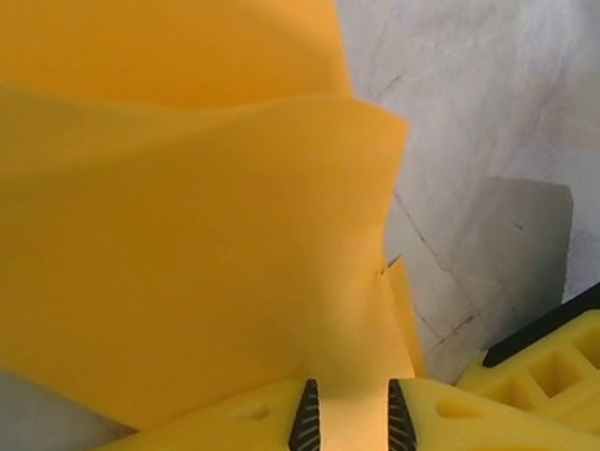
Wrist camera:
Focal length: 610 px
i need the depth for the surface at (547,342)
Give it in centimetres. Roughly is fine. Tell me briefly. The surface at (547,342) sits 13 cm from the camera.
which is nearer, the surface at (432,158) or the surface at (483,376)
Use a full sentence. Looking at the surface at (432,158) and the surface at (483,376), the camera sits closer to the surface at (432,158).
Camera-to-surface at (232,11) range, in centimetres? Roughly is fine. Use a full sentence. From the lens, the surface at (232,11) is about 7 cm away.
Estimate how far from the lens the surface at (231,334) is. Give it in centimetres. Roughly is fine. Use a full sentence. The z-distance from the camera to the surface at (231,334) is 8 cm.
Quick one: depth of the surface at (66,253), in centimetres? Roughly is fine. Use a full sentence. Measured from the camera, the surface at (66,253) is 6 cm away.
